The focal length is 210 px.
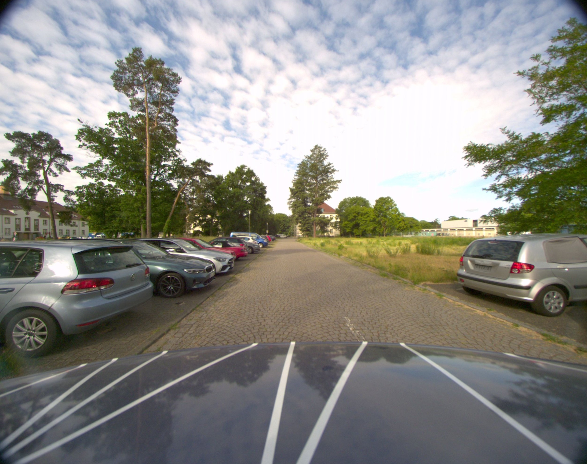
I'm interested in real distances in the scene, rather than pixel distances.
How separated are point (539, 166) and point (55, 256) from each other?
41.0 feet

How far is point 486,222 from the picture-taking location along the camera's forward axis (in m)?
9.04

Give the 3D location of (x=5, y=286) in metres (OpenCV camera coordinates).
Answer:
(-3.98, 0.75, 2.93)

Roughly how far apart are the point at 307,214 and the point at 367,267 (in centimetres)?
5691

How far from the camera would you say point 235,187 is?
78240 mm

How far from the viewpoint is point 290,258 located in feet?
48.6

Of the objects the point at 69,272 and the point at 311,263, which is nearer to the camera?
the point at 69,272

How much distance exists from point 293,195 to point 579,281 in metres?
72.8

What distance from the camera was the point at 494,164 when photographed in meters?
7.63

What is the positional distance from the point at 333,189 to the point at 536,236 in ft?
186

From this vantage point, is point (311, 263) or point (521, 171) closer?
point (521, 171)

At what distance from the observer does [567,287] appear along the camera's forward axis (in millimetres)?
3794

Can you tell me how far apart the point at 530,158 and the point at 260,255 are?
52.4 feet

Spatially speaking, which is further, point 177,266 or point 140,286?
point 177,266

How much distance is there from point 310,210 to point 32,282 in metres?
69.4

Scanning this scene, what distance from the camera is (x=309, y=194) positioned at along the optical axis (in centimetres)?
6607

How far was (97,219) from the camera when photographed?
59.6 metres

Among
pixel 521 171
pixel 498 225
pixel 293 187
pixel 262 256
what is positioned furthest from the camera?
pixel 293 187

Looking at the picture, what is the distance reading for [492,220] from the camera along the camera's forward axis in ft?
27.1

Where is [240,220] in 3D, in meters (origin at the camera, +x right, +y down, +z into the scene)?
(-17.89, -3.84, 71.56)

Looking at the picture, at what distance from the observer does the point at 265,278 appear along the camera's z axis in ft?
27.1

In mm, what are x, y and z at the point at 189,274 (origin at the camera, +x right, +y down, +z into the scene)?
(-2648, 1077, 5416)

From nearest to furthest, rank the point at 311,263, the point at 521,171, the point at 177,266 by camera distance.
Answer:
the point at 177,266 < the point at 521,171 < the point at 311,263
